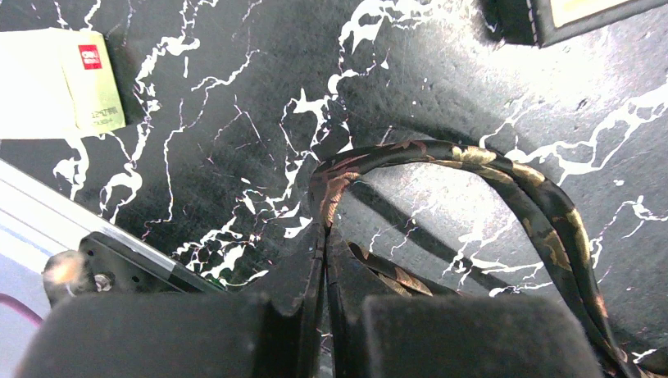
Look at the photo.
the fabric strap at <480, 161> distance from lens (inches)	7.3
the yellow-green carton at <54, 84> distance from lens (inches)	7.1
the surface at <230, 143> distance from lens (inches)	8.5
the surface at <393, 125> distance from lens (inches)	7.7
